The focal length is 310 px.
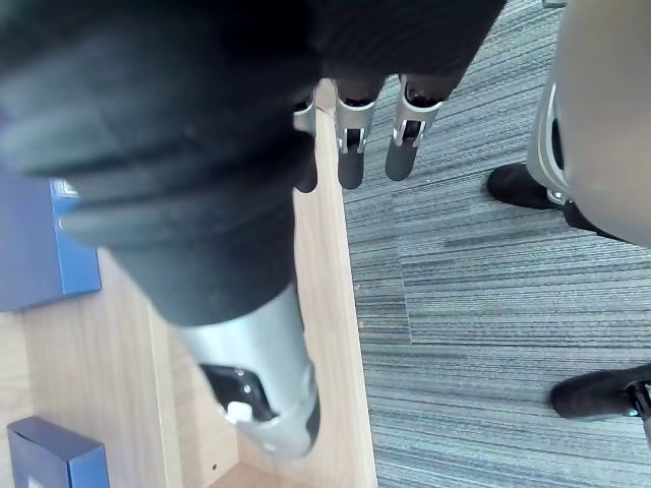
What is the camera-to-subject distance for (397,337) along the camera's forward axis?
0.650 metres

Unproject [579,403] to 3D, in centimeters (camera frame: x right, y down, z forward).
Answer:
(41.6, 23.2, 48.0)

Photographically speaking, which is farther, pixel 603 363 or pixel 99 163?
pixel 603 363

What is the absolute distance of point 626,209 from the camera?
0.168 metres

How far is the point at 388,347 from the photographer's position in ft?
2.168

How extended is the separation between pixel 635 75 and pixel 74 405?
0.593 meters

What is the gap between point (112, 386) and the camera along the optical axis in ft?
1.137

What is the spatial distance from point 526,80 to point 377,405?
26.74 inches

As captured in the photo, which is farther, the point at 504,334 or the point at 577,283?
the point at 504,334

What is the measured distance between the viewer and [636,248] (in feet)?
1.488

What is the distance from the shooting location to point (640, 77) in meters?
0.134

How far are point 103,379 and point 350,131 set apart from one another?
0.397 m

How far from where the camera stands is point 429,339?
2.019 feet

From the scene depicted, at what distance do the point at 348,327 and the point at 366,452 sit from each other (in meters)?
0.272

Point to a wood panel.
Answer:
[331,305]

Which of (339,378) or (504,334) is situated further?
(339,378)

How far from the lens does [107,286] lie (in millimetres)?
345

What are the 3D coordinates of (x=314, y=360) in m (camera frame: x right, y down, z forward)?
(-0.001, 0.231, 0.681)
